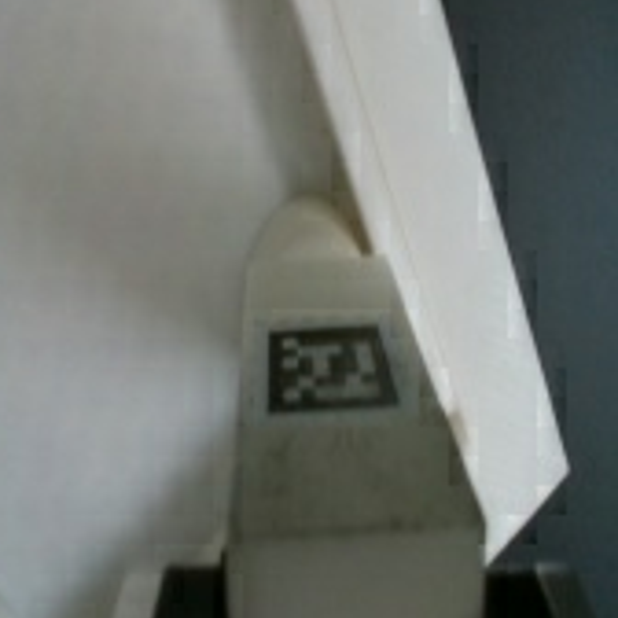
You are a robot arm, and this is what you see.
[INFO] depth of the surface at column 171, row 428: 16 cm
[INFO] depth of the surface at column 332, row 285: 10 cm
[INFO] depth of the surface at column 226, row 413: 16 cm
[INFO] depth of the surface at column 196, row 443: 16 cm
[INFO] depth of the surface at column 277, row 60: 15 cm
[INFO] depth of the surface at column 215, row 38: 14 cm
